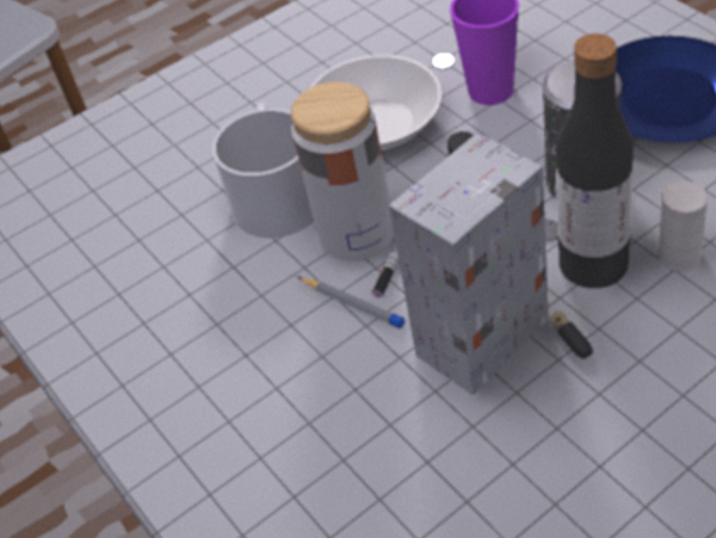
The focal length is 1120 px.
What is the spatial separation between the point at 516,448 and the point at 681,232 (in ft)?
0.734

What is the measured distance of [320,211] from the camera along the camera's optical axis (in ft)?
3.110

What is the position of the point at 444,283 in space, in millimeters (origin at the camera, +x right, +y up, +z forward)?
(61, -10, 792)

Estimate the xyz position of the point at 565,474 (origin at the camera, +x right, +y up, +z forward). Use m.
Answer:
(0.152, -0.150, 0.818)

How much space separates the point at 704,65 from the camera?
3.552 ft

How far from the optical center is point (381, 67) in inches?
44.23

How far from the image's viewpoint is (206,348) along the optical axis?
94.9 centimetres

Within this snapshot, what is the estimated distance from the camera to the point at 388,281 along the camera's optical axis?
0.958 m

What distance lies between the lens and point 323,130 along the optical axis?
34.47 inches

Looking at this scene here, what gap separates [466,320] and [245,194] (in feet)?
0.881

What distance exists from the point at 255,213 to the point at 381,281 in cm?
13.4

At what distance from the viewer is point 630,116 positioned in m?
1.050

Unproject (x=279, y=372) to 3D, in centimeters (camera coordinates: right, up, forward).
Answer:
(-6.3, -8.3, 92.1)

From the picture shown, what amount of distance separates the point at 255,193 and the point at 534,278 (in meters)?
0.266

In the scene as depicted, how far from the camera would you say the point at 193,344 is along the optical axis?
954 millimetres

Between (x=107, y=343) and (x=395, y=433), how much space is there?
10.53 inches

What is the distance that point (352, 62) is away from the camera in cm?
112.2
